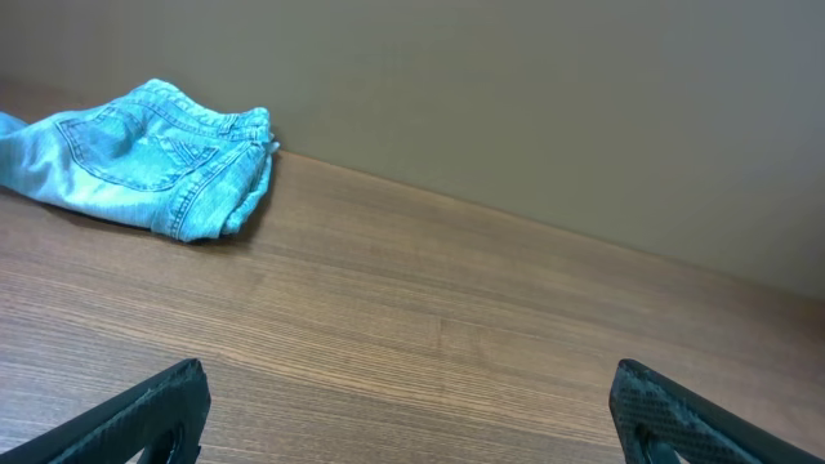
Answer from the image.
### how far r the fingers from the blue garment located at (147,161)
44.1 cm

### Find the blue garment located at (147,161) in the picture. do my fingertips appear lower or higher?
lower

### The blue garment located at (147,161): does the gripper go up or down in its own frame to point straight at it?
down

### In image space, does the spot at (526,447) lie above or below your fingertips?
below

